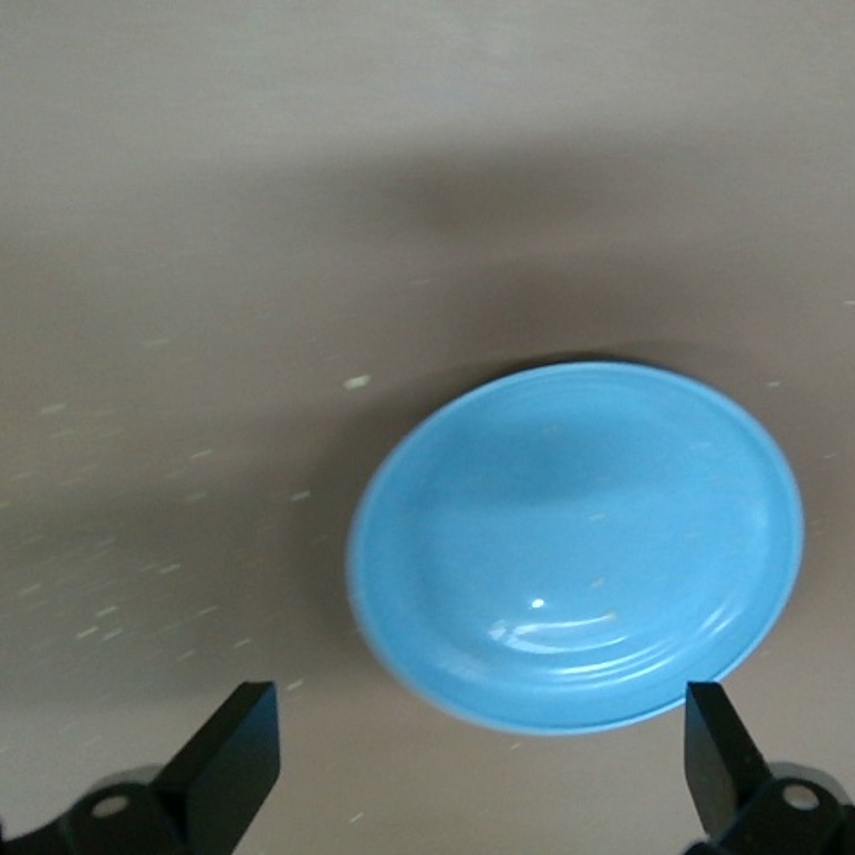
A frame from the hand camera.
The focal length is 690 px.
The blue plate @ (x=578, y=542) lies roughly 16.2cm from the fingertips.
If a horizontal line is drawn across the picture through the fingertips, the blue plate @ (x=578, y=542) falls above it.
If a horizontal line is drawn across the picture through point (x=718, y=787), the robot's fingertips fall above it.
